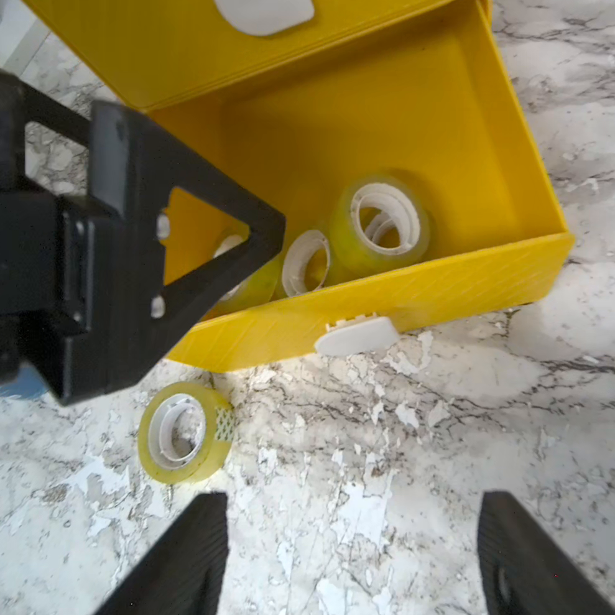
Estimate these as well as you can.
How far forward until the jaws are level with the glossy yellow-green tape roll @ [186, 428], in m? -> 0.11
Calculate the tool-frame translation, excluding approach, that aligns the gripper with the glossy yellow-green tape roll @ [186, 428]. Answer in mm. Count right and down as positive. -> [-89, 87]
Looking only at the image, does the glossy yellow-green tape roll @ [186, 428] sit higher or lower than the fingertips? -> higher
